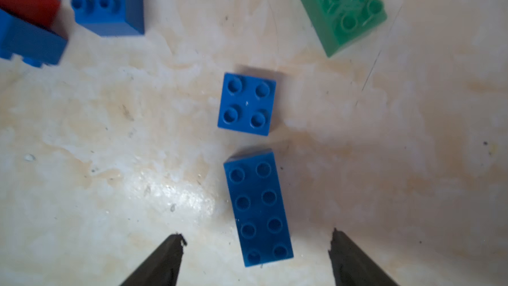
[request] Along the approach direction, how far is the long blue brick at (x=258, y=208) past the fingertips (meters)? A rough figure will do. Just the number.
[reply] 0.03
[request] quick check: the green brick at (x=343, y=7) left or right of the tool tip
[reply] right
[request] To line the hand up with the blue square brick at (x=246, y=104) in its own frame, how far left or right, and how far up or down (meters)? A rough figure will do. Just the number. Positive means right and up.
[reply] -0.01, 0.05
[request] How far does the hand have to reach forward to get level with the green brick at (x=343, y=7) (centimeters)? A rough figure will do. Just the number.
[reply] 7
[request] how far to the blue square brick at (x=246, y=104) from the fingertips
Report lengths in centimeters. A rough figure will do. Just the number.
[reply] 8
